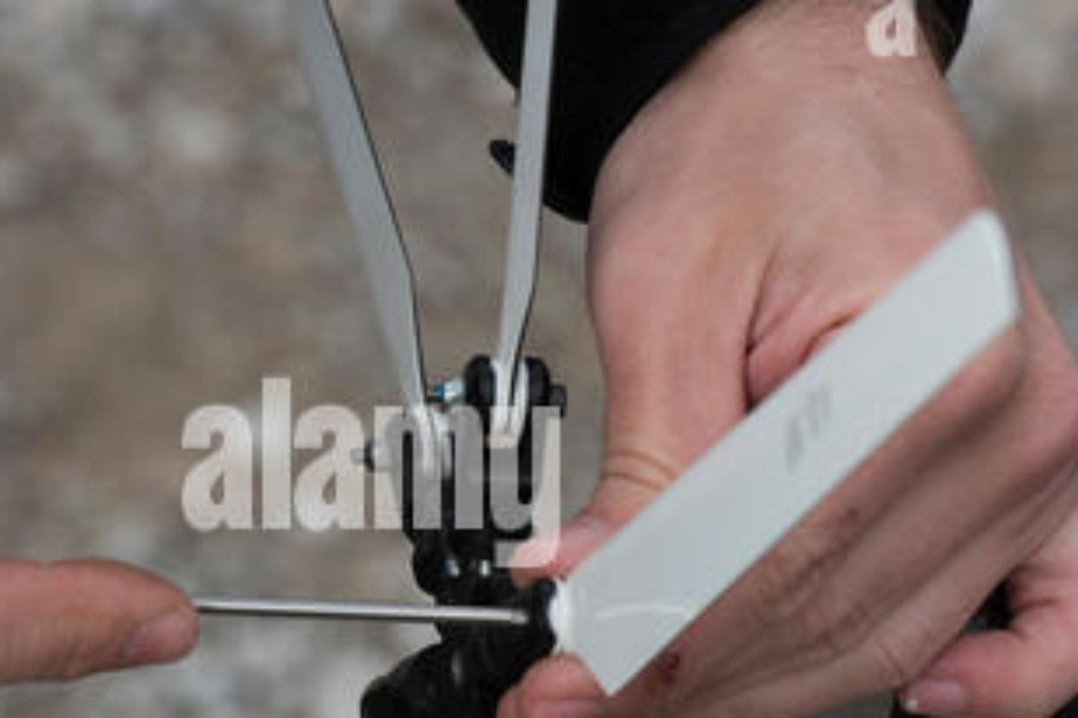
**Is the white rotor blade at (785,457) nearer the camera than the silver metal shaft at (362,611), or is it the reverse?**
The white rotor blade.

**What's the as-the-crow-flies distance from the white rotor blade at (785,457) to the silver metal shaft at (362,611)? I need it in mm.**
135 millimetres.

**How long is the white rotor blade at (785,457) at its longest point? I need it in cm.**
8.8 centimetres.

